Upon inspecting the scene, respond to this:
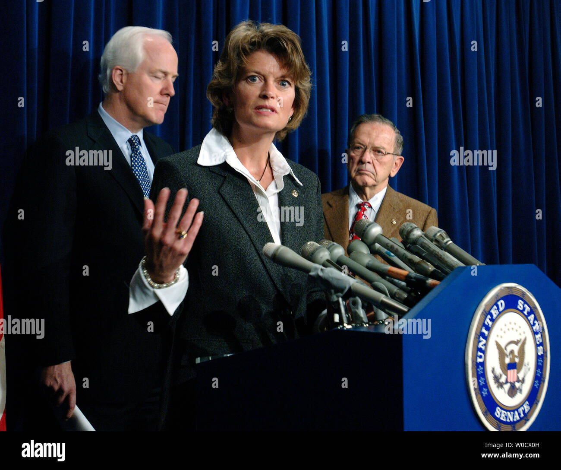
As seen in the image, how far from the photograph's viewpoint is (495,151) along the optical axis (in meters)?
3.08

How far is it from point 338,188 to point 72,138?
47.7 inches

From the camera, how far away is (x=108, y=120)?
2.16m

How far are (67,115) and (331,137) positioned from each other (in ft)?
3.87

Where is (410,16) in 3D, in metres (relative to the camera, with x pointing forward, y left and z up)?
(2.88, -0.64, 1.08)

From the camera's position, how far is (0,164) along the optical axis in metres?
2.15

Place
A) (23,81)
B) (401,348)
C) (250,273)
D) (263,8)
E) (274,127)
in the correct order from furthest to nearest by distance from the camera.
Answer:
1. (263,8)
2. (23,81)
3. (274,127)
4. (250,273)
5. (401,348)

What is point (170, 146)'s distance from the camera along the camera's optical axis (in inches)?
92.9

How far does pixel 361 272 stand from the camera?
41.1 inches

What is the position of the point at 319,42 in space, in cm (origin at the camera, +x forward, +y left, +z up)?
(269, -18, 89)

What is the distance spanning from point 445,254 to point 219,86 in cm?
87

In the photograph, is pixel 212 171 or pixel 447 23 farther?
pixel 447 23

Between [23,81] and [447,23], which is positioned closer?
[23,81]

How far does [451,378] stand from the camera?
2.77 ft

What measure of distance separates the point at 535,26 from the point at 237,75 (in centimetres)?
230

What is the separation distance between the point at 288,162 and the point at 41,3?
4.32 feet

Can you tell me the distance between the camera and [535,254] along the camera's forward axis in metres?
3.08

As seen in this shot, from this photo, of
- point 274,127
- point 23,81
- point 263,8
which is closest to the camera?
point 274,127

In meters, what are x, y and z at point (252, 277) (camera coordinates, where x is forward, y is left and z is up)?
(1.32, 0.06, -0.10)

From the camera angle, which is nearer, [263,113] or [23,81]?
[263,113]

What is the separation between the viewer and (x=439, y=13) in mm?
2961

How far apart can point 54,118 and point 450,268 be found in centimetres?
174

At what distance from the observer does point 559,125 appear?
3193 mm
